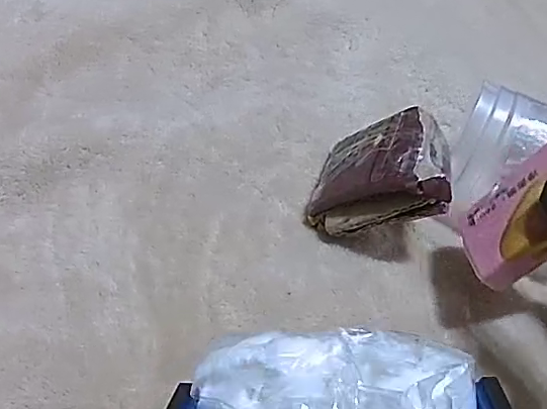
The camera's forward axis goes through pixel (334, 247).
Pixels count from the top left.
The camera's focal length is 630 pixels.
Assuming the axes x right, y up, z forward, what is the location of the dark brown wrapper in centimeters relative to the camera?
(1.6, 2.5, 23.3)
